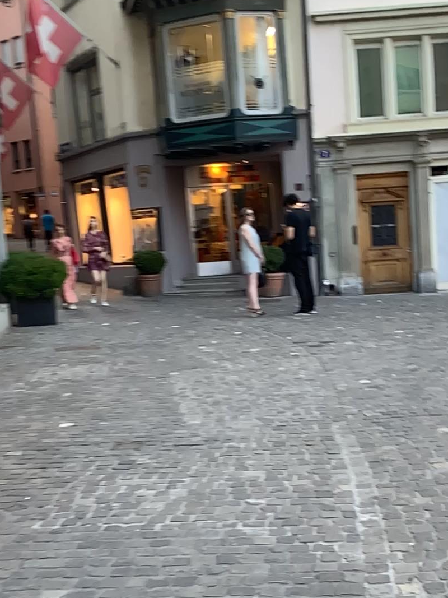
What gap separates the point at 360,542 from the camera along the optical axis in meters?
3.73

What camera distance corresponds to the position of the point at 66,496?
458 centimetres

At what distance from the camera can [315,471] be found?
190 inches

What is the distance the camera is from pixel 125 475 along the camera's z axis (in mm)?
4903

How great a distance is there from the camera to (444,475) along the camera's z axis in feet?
14.9

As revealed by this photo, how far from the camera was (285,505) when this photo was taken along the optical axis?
4302 millimetres

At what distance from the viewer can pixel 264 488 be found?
458 cm
